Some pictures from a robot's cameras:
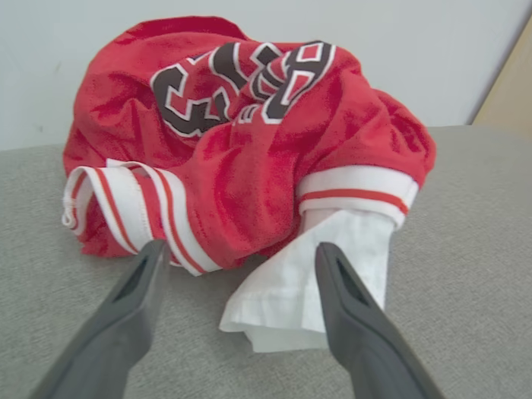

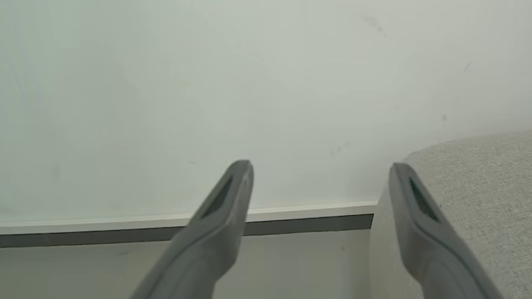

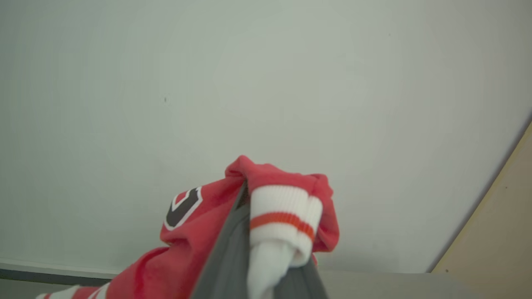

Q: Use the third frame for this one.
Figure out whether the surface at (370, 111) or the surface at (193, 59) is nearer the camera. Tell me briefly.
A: The nearer one is the surface at (193, 59).
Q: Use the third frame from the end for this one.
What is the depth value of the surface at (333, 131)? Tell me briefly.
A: I'd estimate 6.9 inches.
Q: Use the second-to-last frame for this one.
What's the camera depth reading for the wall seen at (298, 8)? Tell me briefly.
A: That's 21.5 inches.
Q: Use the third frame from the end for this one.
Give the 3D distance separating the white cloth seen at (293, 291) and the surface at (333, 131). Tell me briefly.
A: Estimated: 3.0 inches.
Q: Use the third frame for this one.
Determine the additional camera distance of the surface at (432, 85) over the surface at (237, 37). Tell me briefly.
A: The surface at (432, 85) is farther by 4.6 inches.
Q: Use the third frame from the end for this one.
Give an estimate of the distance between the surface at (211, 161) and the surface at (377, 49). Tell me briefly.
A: Around 30.2 inches.
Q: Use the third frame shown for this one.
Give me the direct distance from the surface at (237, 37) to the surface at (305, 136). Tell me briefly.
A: My estimate is 11.4 inches.
